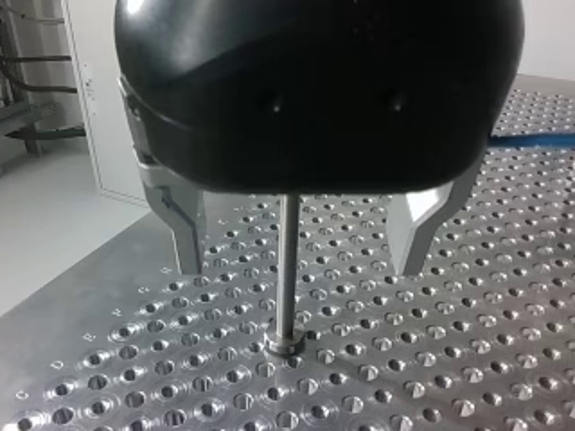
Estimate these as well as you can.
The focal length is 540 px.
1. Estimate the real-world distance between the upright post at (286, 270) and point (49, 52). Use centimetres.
From the upright post at (286, 270) to point (49, 52) it is 195.9cm.
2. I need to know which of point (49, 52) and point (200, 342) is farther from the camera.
Between point (49, 52) and point (200, 342), the greater distance from the camera belongs to point (49, 52).
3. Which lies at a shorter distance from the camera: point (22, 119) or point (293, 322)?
Between point (22, 119) and point (293, 322), the lens is nearest to point (293, 322).
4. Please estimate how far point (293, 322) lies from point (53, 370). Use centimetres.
The straight-line distance between point (293, 322) and point (53, 370) is 10.9cm.
